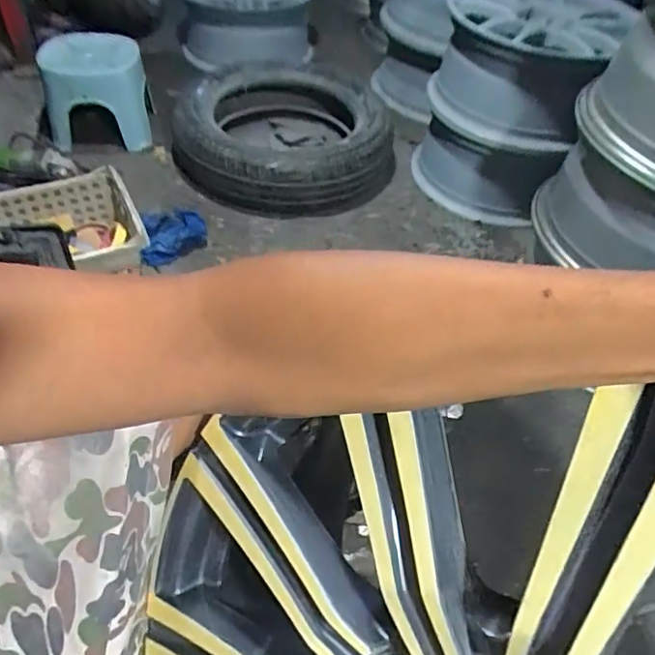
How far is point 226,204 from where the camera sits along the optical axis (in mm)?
1442

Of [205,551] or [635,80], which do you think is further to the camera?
[635,80]

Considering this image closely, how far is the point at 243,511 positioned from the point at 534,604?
0.23 m

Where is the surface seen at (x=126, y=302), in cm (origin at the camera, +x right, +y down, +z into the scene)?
(-8.5, -1.1, 23.4)

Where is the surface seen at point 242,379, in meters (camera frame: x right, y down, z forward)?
(-0.038, 0.023, 0.249)

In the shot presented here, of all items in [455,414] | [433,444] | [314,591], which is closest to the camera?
[433,444]

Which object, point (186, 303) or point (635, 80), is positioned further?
point (635, 80)

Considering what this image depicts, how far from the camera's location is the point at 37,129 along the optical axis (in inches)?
59.01

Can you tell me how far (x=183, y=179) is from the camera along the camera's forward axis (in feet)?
4.69

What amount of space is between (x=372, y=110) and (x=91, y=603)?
53.44 inches

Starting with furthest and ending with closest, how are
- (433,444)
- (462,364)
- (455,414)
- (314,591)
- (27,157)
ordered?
(27,157) > (455,414) > (314,591) > (433,444) > (462,364)

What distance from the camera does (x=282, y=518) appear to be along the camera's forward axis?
1.338 ft

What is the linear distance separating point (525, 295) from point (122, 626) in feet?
1.37

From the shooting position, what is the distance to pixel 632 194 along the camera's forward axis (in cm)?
96.7

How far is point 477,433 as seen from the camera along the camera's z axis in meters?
0.96

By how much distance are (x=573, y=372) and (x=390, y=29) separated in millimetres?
1648

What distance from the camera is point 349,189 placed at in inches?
54.48

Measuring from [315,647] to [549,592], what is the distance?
0.18 m

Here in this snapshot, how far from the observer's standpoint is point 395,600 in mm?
347

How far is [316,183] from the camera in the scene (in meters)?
1.32

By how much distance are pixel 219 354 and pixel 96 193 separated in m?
1.07

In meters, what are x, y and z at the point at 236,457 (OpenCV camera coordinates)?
(-0.071, 0.102, 0.434)

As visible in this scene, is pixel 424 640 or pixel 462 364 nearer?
pixel 462 364
